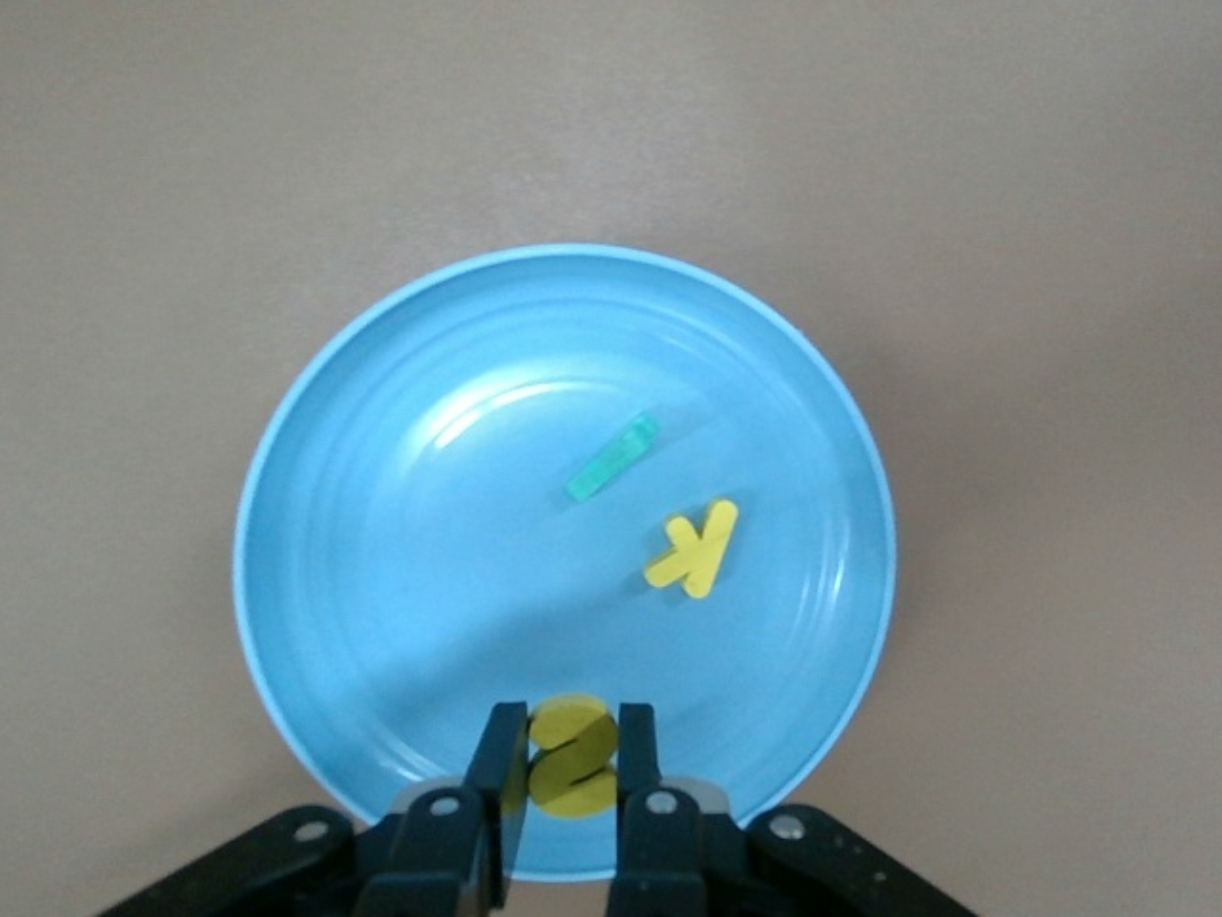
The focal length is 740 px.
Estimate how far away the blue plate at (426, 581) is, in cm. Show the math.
Actual size ≈ 19.4 cm
Edge pixels: (237, 534), (892, 530)
Apparent size = √((892 − 237)² + (534 − 530)²) = 655 px
Distance from the camera = focal length × actual size ÷ apparent size = 740 × 19.4 ÷ 655 = 21.9 cm
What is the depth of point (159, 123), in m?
0.214
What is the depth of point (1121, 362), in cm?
25.5
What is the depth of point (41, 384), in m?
0.220
